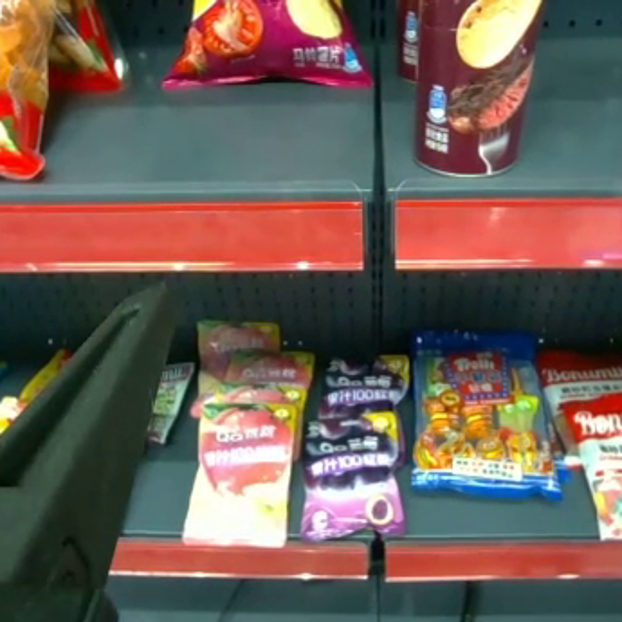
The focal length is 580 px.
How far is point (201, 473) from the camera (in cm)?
66.1
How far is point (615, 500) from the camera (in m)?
0.630
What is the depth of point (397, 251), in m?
0.339
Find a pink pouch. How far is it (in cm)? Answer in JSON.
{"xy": [256, 38], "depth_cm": 44.4}
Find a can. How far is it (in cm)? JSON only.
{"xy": [476, 33], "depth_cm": 29.7}
